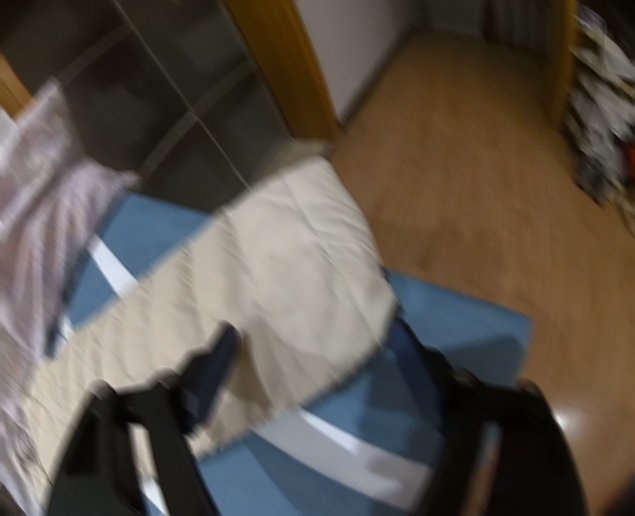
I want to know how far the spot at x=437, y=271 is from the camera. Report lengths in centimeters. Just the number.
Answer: 88.5
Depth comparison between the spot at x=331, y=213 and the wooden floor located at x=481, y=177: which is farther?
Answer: wooden floor located at x=481, y=177
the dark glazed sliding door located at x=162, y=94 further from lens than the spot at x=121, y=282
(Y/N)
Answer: Y
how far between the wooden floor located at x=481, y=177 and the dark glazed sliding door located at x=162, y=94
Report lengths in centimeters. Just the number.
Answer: 142.6
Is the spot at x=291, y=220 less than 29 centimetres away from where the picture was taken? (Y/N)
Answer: Y
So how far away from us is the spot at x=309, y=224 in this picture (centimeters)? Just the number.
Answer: 15.5
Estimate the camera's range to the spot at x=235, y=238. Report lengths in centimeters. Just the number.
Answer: 17.0
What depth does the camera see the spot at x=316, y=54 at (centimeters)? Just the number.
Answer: 92.9
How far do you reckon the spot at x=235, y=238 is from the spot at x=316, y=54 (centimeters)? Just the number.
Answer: 122.1
